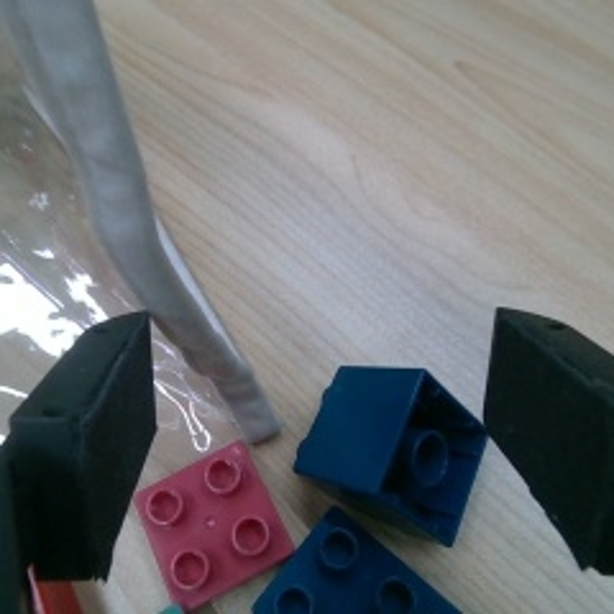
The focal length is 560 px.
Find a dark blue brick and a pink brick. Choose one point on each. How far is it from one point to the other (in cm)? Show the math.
Dark blue brick: pixel (390, 448), depth: about 12.1 cm
Pink brick: pixel (213, 523), depth: about 13.7 cm
Gap in the image plane: about 4.6 cm
Depth gap = 13.7 - 12.1 = 1.6 cm
Distance = sqrt(gap in the image plane^2 + depth gap^2) = sqrt(4.6^2 + 1.6^2) = 4.9 cm
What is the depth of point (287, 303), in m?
0.175
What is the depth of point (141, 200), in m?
0.073
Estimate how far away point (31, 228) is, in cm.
19.8
